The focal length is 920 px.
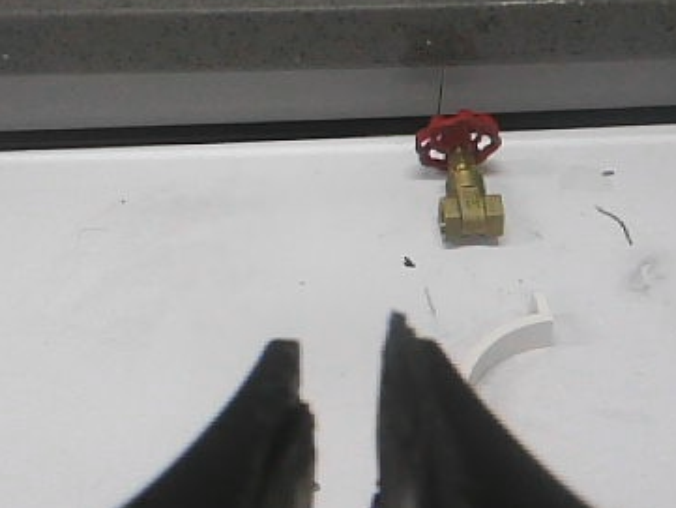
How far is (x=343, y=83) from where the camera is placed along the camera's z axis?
22.24 inches

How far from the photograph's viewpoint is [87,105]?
567mm

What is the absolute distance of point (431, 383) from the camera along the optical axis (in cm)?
10.9

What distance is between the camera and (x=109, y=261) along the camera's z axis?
0.510 metres

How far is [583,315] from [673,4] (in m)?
0.195

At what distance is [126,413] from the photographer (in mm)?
440

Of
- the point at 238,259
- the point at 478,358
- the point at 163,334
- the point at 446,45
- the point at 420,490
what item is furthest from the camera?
the point at 446,45

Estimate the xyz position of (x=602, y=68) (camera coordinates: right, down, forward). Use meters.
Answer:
(0.164, -0.115, 0.561)

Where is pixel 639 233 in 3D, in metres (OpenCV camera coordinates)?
(0.172, -0.012, 0.522)

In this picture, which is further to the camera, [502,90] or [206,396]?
[502,90]

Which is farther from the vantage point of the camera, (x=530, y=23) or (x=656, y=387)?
(x=530, y=23)

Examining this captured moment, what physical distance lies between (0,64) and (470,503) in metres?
0.521

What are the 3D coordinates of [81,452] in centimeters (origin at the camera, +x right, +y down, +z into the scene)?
(-11.6, 8.9, 42.6)

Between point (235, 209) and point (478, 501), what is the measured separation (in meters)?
0.466

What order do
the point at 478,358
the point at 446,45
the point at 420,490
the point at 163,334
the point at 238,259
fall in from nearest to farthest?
the point at 420,490 < the point at 478,358 < the point at 163,334 < the point at 238,259 < the point at 446,45

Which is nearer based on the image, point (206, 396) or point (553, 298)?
point (206, 396)

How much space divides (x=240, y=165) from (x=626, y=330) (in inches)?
9.71

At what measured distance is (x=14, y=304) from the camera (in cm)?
48.8

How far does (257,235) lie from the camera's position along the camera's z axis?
0.524m

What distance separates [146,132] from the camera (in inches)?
23.19

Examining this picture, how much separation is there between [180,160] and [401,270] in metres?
0.163

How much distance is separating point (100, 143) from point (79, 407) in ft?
0.660

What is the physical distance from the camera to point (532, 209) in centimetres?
53.8
